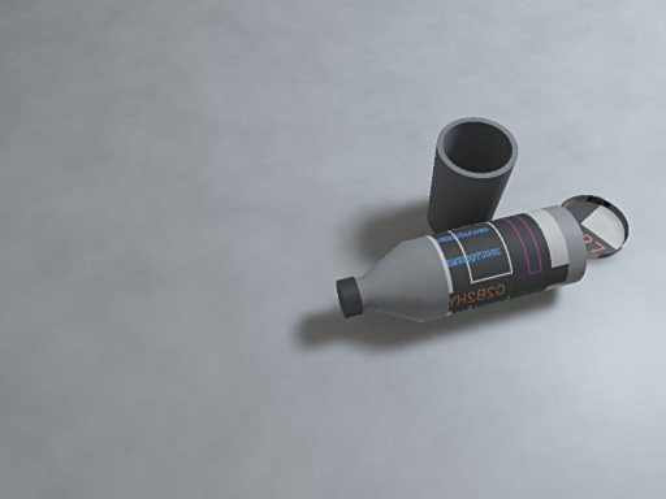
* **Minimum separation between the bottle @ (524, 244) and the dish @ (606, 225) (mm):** 16 mm
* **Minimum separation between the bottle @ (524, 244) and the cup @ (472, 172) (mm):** 6 mm
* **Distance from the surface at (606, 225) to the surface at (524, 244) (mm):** 128 mm
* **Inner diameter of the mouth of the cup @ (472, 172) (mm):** 53 mm
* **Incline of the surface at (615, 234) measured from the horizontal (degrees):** 0 degrees
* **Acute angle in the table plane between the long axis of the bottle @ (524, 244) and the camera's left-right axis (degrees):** 15 degrees
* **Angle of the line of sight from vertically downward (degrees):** 33 degrees
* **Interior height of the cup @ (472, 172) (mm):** 90 mm
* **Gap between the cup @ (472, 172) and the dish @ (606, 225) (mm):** 55 mm
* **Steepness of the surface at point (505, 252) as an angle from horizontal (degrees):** 20 degrees
